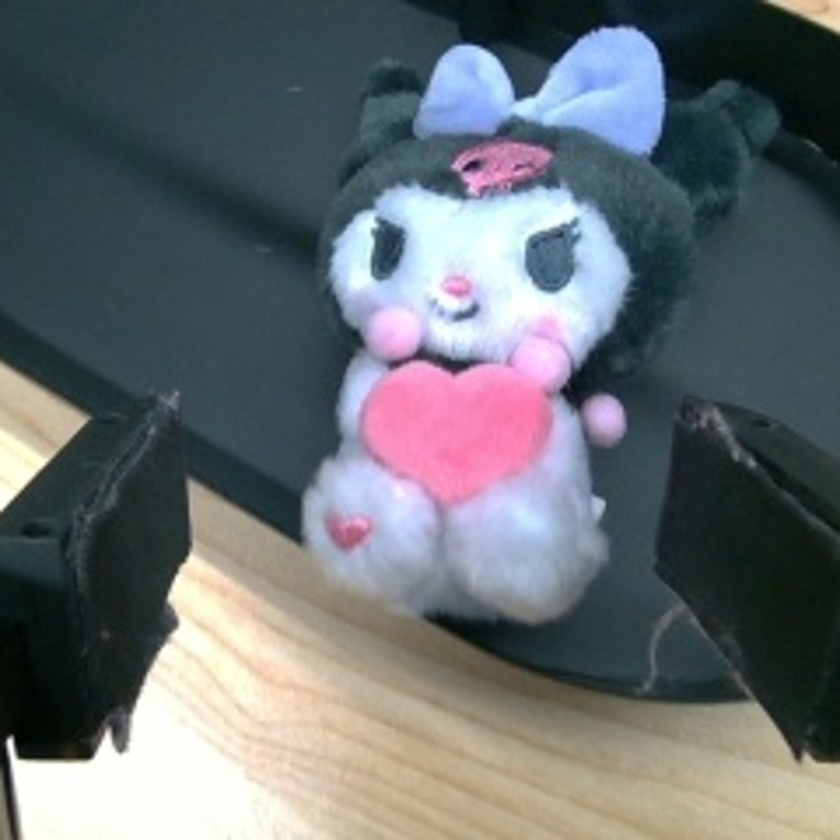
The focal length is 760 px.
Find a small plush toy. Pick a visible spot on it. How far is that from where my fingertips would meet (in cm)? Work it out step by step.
Where the fingertips would meet: pixel (423, 464), depth ≈ 11.2 cm
Small plush toy: pixel (519, 215), depth ≈ 13.7 cm
Ahead = object depth - fingertip depth = 13.7 - 11.2 = 2.5 cm
Right of the fingertips ≈ 1.9 cm
Down from the fingertips ≈ -4.3 cm
Distance = sqrt(ahead^2 + right^2 + down^2) = sqrt(2.5^2 + 1.9^2 + (-4.3)^2) = 5.3 cm
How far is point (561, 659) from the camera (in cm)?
16.4
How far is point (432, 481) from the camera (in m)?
0.12
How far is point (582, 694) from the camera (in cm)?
16.2
